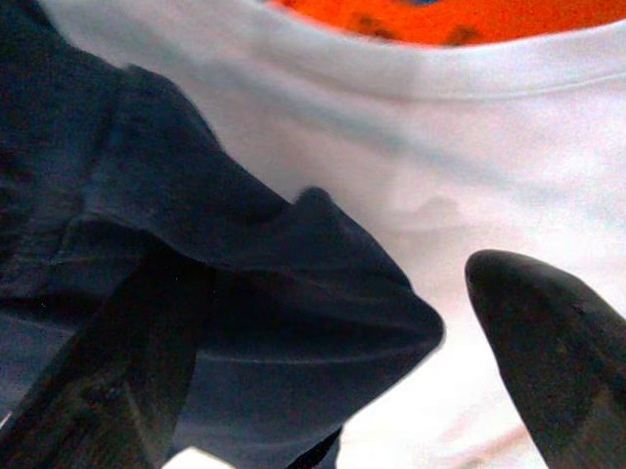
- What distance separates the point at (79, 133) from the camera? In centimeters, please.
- The camera is 6.5 cm from the point at (79, 133).
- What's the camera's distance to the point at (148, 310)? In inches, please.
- Looks like 2.6 in.
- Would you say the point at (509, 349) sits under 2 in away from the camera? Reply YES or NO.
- NO.
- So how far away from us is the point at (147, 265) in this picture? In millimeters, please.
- Approximately 71 mm.
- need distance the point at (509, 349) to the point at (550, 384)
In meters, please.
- Best guess: 0.013 m.
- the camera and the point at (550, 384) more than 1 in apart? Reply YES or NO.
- YES.
